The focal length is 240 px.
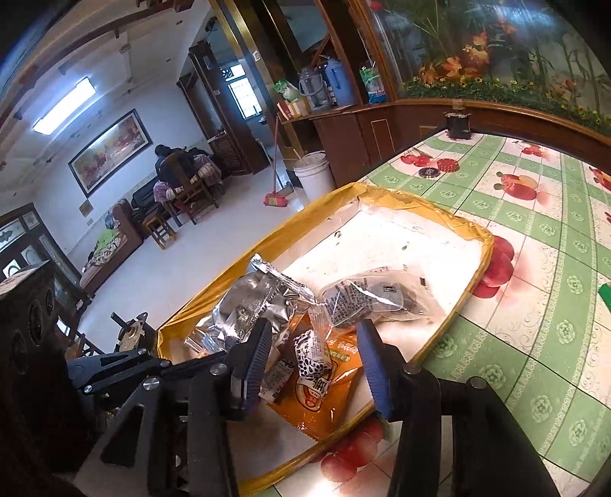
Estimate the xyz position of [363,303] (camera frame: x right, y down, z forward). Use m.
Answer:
(0.036, 0.028, 0.159)

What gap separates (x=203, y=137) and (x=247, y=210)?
115.04 inches

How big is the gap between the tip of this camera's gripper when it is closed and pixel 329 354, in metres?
0.045

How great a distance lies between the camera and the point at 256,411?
15.8 cm

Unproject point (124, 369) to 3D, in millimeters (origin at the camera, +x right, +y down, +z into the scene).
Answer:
(-123, 70, 106)

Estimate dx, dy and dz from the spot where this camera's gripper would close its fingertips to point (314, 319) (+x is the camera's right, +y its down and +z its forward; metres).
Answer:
(0.001, 0.006, 0.049)

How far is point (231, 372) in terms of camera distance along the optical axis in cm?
7.5

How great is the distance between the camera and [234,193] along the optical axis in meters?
3.189

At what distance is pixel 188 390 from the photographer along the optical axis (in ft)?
0.219

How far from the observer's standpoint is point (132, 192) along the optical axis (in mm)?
3579

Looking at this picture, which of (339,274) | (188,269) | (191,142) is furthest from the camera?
(191,142)

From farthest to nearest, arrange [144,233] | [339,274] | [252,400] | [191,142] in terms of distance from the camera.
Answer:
[191,142], [144,233], [339,274], [252,400]

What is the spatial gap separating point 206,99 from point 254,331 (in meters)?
4.942

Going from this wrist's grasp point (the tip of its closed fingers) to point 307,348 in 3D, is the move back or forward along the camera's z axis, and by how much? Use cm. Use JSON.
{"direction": "forward", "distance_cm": 3.5}

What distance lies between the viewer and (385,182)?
1.130 feet

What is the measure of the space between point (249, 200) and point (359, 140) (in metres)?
1.747

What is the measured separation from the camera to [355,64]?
1.059 metres

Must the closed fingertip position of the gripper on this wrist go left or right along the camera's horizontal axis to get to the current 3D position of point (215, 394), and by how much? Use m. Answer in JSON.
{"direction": "left", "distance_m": 0.032}

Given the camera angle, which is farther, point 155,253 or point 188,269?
point 155,253

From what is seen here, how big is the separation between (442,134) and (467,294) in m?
0.492

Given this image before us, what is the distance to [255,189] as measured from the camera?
9.584ft

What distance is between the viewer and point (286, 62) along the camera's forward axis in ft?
4.930

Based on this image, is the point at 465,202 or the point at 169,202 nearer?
the point at 465,202

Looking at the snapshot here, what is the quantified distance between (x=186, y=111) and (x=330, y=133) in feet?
13.371

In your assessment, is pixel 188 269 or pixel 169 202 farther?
pixel 169 202

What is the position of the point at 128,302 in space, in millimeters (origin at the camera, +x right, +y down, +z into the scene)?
(-2135, 462, 2108)

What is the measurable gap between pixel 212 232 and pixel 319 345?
2545mm
